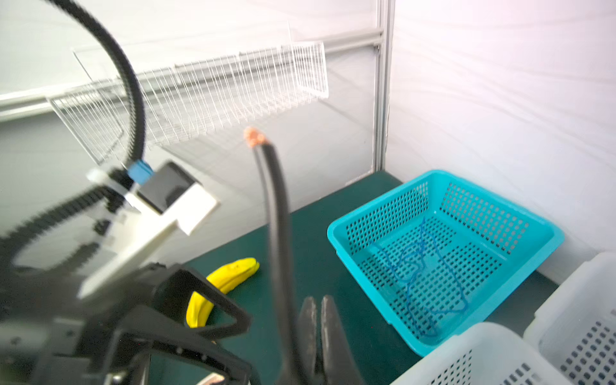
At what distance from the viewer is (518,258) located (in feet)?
1.408

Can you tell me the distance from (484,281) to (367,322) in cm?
24.5

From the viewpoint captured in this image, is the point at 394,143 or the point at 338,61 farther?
the point at 394,143

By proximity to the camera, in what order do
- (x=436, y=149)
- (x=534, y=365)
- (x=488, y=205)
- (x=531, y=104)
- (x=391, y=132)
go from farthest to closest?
1. (x=391, y=132)
2. (x=436, y=149)
3. (x=488, y=205)
4. (x=531, y=104)
5. (x=534, y=365)

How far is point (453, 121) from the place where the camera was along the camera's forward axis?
0.506 metres

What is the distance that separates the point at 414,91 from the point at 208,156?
54.2 cm

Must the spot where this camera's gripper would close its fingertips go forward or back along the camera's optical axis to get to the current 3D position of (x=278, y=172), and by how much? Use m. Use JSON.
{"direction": "back", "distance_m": 0.046}

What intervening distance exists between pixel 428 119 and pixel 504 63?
19.3 cm

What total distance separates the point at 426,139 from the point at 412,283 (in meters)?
0.354

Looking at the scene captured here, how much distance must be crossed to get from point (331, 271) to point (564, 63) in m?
0.516

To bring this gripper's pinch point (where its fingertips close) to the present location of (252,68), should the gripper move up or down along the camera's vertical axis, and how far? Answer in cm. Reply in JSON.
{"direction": "up", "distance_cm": 28.3}

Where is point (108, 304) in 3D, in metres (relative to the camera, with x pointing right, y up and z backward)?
(-0.125, -0.066, -0.129)

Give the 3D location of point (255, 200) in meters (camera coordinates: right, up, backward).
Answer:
(-0.181, -0.041, -0.625)

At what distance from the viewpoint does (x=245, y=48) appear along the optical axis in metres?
0.450

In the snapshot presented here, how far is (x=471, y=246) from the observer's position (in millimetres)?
490

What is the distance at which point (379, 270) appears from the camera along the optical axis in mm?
474

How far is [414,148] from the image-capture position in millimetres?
642

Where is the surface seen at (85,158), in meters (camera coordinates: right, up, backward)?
(-0.442, 0.047, -0.410)

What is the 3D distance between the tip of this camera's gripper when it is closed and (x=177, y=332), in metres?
0.092

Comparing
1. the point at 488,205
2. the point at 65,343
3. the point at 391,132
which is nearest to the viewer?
the point at 65,343

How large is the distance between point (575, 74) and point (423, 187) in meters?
0.301

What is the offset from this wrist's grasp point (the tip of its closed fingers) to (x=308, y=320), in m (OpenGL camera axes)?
(-0.003, 0.006, 0.018)

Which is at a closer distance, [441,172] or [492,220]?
[492,220]

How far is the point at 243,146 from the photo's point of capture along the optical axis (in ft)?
1.783

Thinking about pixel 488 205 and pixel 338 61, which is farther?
pixel 338 61

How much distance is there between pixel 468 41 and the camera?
42.0 centimetres

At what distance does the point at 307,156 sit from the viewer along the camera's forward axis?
0.644 meters
